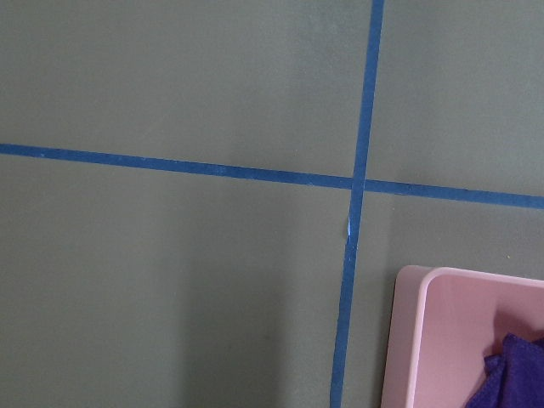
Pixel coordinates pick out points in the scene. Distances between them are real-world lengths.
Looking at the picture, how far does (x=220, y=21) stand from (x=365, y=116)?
15.5 cm

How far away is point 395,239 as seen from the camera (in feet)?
1.085

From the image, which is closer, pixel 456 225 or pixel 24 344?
pixel 456 225

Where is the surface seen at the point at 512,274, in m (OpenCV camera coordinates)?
(0.196, 0.059, 0.321)

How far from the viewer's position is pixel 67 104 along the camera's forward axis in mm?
363

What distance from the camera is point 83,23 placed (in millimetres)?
365

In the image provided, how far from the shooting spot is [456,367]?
0.320 metres

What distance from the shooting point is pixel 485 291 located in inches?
12.59

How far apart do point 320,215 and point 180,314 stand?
5.93 inches

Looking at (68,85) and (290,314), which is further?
(68,85)

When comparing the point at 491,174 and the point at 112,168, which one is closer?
the point at 491,174

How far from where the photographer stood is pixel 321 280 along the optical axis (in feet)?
1.100

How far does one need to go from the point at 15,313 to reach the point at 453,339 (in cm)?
38.6

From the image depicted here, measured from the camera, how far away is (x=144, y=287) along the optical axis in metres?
0.349

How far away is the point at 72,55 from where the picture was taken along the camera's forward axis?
1.197ft

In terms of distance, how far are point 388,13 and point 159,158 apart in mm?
237

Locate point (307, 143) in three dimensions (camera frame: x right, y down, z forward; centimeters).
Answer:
(3.0, -5.2, 34.1)

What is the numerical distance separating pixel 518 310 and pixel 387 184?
0.477 ft

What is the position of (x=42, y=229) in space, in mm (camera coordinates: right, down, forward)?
(-212, 24, 361)

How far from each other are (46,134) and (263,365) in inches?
11.33

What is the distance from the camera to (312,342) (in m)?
0.334
